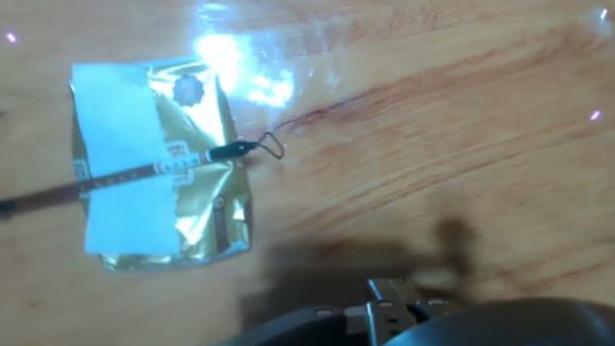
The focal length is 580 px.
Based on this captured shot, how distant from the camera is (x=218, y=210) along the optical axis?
34.6 centimetres

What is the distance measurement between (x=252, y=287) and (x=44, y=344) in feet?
0.479

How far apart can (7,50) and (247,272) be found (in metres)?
0.220

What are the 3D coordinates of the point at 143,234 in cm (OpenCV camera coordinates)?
(-9.7, 3.6, 34.1)

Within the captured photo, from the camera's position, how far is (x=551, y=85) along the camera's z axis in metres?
0.416

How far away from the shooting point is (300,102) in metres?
0.402

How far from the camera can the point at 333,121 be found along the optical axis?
40.5cm

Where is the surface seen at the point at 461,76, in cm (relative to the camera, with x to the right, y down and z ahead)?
(10.8, -6.8, 41.1)

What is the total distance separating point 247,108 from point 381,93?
94mm

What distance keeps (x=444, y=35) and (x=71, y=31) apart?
0.255 m

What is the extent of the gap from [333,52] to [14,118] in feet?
0.724

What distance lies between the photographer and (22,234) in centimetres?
39.1

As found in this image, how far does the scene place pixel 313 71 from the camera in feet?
1.319

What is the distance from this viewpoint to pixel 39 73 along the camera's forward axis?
1.267 feet

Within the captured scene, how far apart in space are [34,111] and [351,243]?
23.4 cm

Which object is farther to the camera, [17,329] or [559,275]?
[559,275]

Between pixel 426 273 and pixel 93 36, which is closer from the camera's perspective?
pixel 93 36

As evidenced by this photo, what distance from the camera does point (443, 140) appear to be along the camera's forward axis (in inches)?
16.20

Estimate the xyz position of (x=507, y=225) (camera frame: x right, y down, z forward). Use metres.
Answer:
(0.142, 0.037, 0.418)

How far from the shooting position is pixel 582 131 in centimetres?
42.0

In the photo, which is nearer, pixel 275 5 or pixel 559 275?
pixel 275 5
